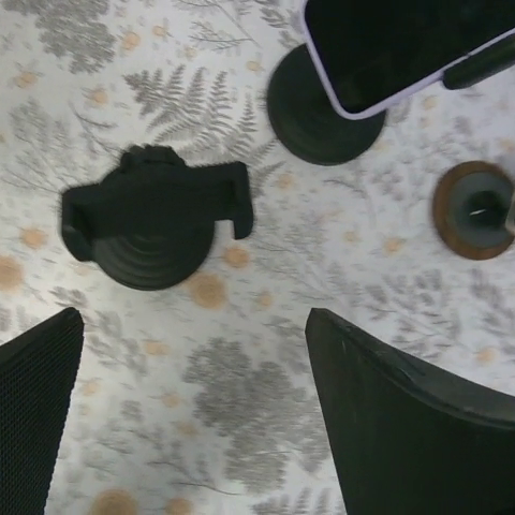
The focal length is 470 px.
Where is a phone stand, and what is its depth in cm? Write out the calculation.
Pixel: (472, 195)
Edges: (472, 161), (474, 259)
Apparent span = √((474 − 472)² + (259 − 161)²) = 98 px
Actual span ≈ 9.2 cm
Depth = focal length × actual span / apparent span = 470 × 9.2 / 98 = 44.1 cm
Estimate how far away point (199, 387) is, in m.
0.400
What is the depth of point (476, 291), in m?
0.434
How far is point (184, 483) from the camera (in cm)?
39.6
